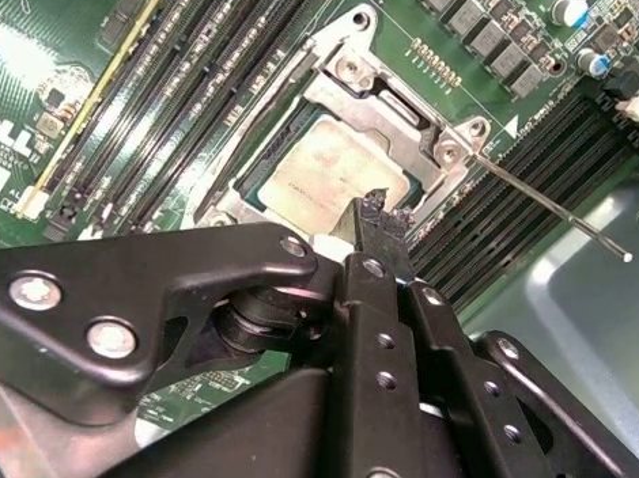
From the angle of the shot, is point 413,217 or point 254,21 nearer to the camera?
point 254,21

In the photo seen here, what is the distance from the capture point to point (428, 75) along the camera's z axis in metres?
0.179

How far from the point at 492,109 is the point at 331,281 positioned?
10.4 centimetres

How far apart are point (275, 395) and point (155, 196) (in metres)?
0.124

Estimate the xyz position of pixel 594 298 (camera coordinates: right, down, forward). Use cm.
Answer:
(10.2, 2.2, 19.6)

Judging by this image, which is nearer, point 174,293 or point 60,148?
point 174,293

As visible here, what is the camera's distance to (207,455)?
2.63 inches

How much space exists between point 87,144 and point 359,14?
9.6cm

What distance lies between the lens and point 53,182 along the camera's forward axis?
17.6 centimetres

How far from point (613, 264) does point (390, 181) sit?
0.091 m

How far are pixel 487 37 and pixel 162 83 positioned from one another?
0.102 meters

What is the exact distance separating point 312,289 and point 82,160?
0.346 feet

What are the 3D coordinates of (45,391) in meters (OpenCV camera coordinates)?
(-0.035, 0.020, 0.069)

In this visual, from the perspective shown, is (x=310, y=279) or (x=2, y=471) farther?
(x=310, y=279)

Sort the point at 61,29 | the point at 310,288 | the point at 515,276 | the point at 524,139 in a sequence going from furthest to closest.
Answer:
the point at 515,276, the point at 524,139, the point at 61,29, the point at 310,288

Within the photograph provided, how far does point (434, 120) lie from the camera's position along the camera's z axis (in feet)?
0.584

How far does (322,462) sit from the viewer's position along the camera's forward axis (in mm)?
71

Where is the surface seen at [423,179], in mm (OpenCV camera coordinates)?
(36, -21, 189)

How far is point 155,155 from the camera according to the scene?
0.180 meters

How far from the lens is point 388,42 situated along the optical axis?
6.76 inches

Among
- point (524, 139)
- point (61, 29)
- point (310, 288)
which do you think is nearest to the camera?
point (310, 288)

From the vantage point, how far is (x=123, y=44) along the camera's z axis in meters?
0.162

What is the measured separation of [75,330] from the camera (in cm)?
7.1
